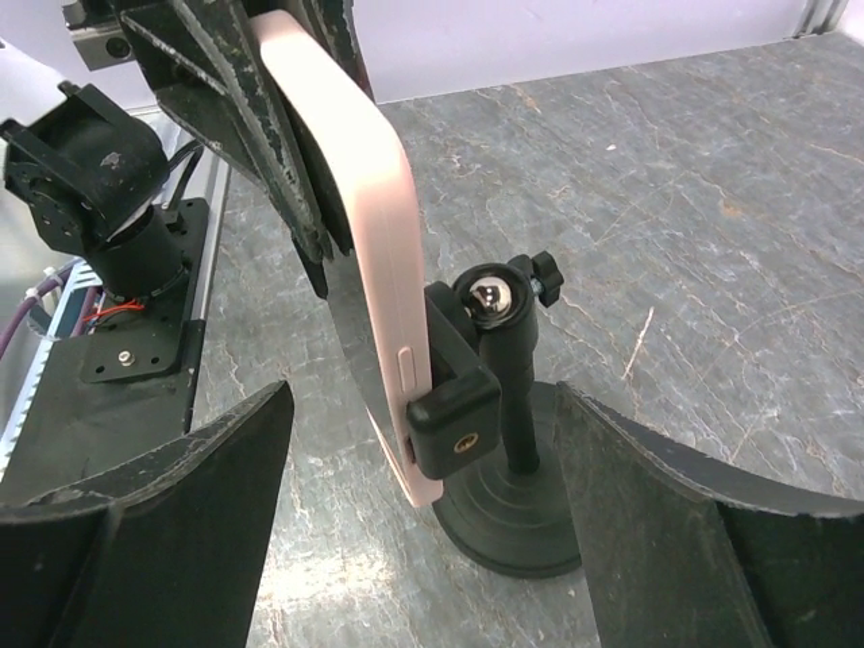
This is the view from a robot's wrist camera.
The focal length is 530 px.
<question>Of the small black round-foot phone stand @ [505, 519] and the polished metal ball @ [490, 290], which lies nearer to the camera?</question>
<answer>polished metal ball</answer>
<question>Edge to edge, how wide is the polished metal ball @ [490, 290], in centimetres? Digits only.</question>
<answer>1.3</answer>
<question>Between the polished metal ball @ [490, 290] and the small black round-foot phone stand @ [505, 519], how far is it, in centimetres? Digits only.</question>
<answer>16.2</answer>
